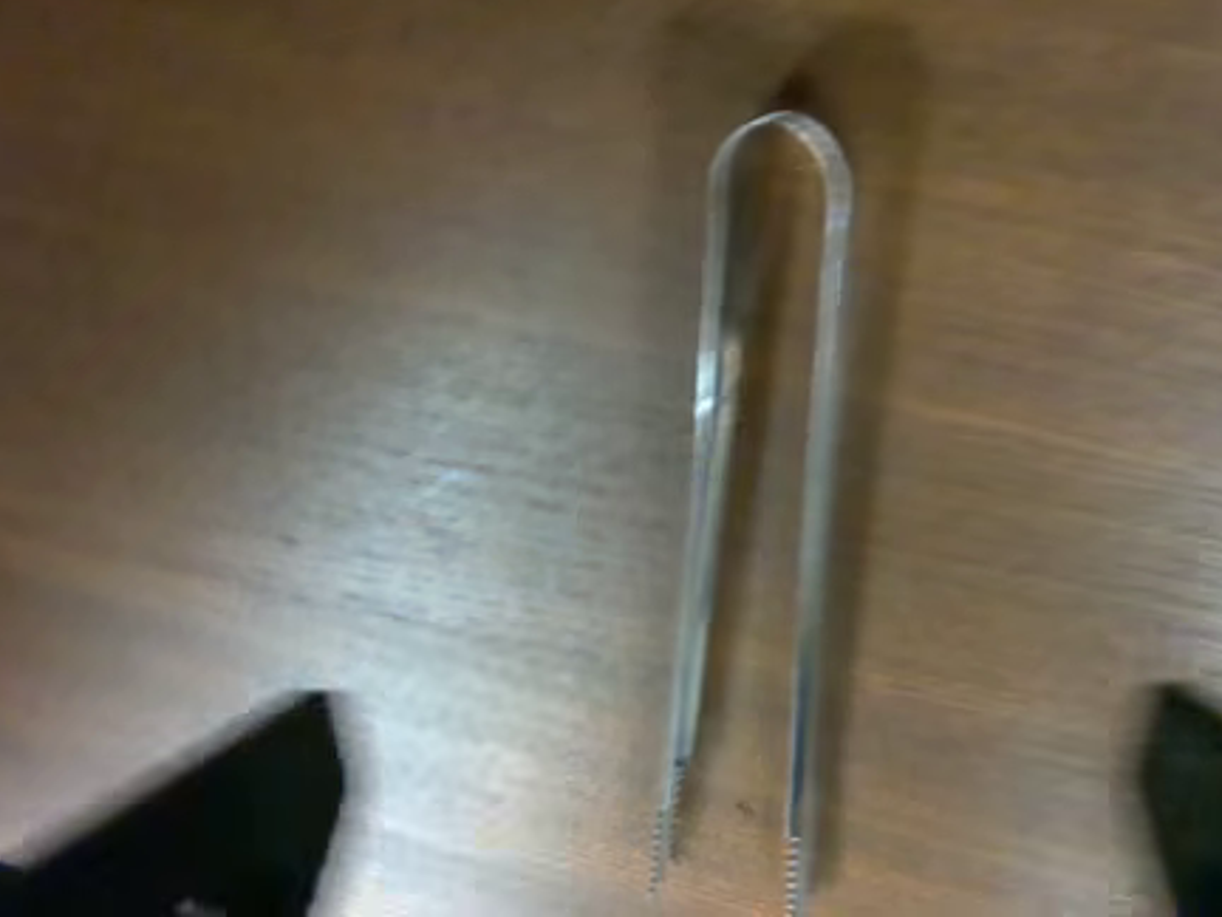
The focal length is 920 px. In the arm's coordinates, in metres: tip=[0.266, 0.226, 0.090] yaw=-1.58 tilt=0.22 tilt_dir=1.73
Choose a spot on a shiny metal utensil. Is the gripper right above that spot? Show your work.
Shiny metal utensil: pixel (725, 321)
Where the gripper would land: (855, 345)
Error right in the picture ≈ -0.026 m
Error up in the picture ≈ 0.003 m
Picture right, in the arm's axes = (cos(yaw), sin(yaw)) = (cos(-1.58), sin(-1.58)) = (-0.009, -1.000)
Picture up, in the arm's axes = (-sin(yaw), cos(yaw)) = (1.000, -0.009)
Move = error right × picture right + error up × picture up = -0.026 × (-0.009, -1.000) + 0.003 × (1.000, -0.009) = (0.003, 0.026) m
Goal = tip + move = (0.266, 0.226) + (0.003, 0.026) = (0.269, 0.252) m
Length of the move = √(0.003² + 0.026²) = 0.026 m
Lined up (within 0.02 m)? 0.026 ≥ 0.02, so no
